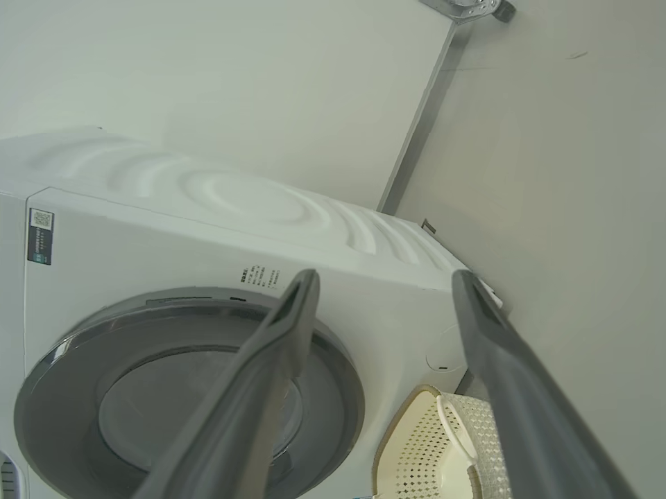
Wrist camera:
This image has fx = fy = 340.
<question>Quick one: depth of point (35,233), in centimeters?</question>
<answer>39.4 cm</answer>
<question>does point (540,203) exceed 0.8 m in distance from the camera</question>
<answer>no</answer>
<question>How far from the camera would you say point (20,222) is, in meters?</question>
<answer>0.388 m</answer>
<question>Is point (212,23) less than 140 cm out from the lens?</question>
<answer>yes</answer>
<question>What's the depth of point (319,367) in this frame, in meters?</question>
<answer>0.491 m</answer>
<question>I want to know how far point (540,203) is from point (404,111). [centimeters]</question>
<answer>54.0 cm</answer>
